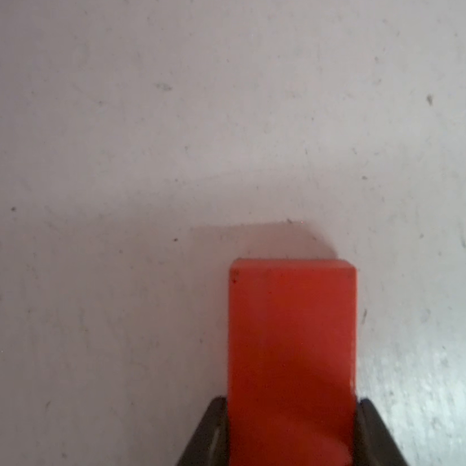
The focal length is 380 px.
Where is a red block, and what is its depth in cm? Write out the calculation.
Location: (290, 298)
Opposite edges: (228, 405), (355, 405)
Size in pixels = 355 − 228 = 127 px
Physical size ≈ 2.9 cm
Depth = focal length × physical size ÷ size in pixels = 380 × 2.9 ÷ 127 = 8.7 cm
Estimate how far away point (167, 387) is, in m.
0.097
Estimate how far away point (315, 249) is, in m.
0.099
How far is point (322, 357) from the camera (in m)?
0.086
